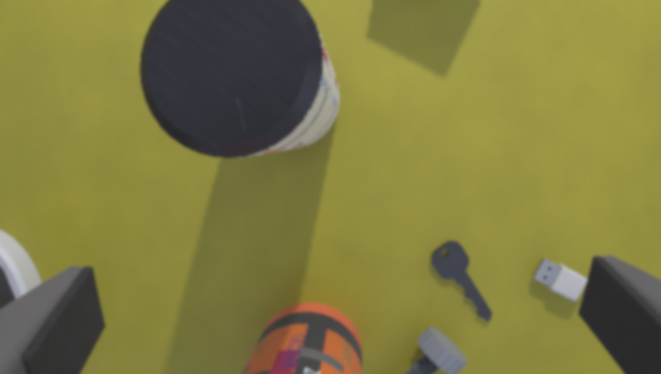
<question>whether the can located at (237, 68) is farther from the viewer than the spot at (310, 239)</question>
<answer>no</answer>
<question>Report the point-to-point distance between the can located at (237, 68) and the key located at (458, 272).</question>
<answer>7.1 inches</answer>
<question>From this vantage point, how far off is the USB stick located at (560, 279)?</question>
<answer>10.1 inches</answer>
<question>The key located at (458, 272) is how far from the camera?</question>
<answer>10.4 inches</answer>
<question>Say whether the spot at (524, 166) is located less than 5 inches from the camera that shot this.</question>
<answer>no</answer>
